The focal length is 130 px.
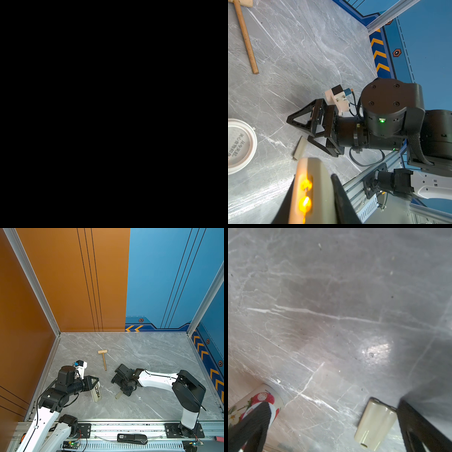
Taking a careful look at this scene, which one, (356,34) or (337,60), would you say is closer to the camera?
(337,60)

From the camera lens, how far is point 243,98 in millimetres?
227

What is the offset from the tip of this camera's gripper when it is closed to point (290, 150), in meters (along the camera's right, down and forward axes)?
(-0.103, 0.038, 0.198)

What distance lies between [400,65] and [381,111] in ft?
2.44

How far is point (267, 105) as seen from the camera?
10.43 inches

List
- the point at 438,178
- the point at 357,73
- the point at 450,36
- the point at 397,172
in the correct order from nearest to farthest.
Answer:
the point at 438,178 → the point at 397,172 → the point at 357,73 → the point at 450,36

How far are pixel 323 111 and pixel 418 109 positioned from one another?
0.14 metres

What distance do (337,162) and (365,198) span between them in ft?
0.64

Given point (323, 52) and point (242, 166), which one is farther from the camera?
point (323, 52)

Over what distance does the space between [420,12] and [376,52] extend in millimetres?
257

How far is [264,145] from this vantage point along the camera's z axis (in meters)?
0.24

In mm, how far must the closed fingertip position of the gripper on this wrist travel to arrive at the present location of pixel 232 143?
149

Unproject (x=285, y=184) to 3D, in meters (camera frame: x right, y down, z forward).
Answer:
(-0.124, 0.155, 0.268)

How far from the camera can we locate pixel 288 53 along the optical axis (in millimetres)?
334

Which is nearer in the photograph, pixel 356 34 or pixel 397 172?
pixel 397 172

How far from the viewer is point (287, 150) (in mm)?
284

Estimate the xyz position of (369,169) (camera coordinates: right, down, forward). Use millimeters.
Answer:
(111, 218, 544)

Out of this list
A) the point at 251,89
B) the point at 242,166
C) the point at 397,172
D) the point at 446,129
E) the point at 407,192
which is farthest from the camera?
the point at 397,172

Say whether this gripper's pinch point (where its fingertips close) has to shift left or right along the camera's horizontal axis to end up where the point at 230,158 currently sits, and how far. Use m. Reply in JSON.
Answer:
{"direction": "left", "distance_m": 0.134}

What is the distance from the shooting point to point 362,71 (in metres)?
0.67

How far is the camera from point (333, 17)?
1.812 ft

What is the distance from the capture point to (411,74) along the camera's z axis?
774 millimetres

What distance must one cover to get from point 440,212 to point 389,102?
0.85 meters

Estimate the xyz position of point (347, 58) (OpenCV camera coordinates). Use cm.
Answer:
(2.9, -22.4, 58.0)

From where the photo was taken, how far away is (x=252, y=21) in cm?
26.7

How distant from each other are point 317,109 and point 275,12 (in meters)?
0.31

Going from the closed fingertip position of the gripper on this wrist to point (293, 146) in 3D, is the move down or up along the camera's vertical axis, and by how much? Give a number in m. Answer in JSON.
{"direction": "down", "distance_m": 0.030}
